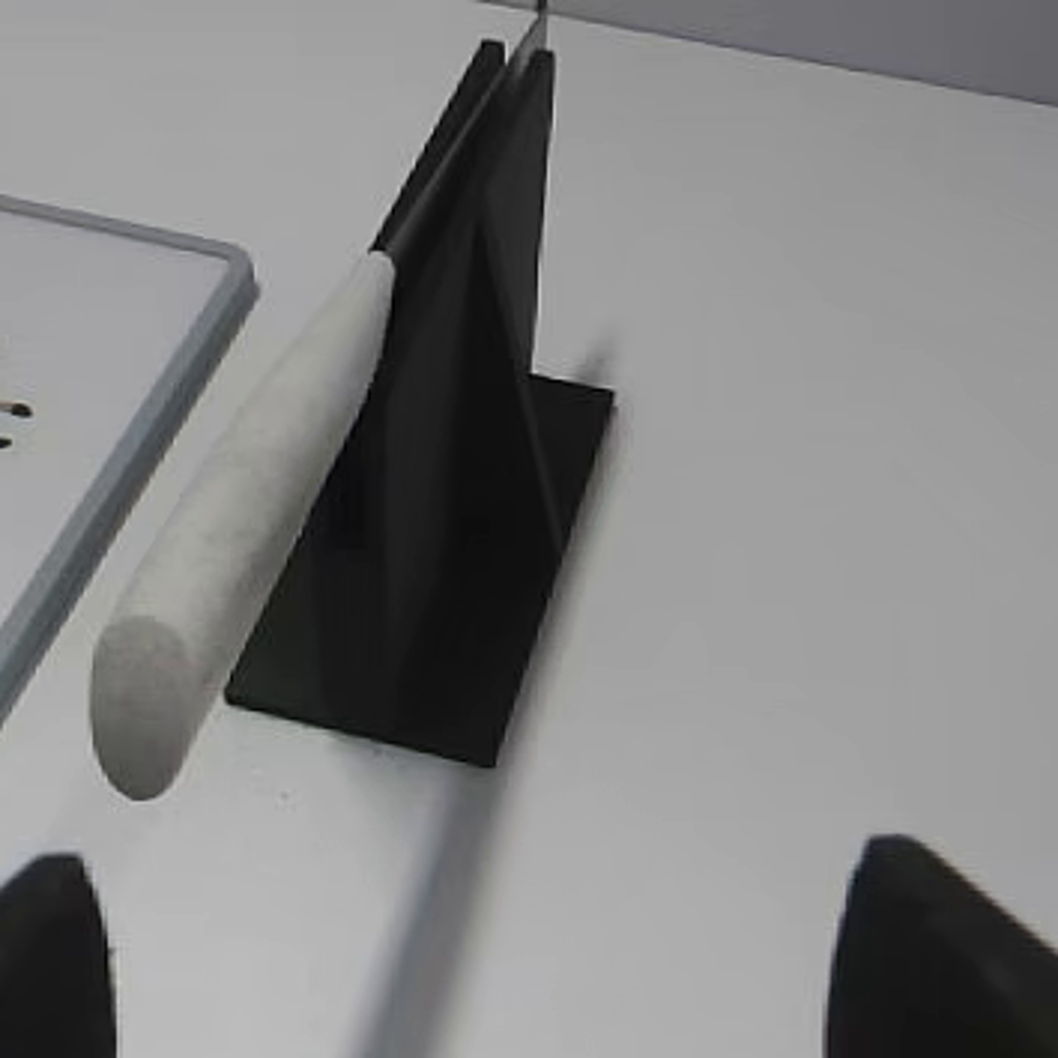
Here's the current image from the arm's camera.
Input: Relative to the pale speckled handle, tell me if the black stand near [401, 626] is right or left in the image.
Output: Right.
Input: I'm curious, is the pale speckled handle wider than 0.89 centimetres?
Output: Yes.
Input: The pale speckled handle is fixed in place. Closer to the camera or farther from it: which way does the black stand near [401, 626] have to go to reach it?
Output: Closer.
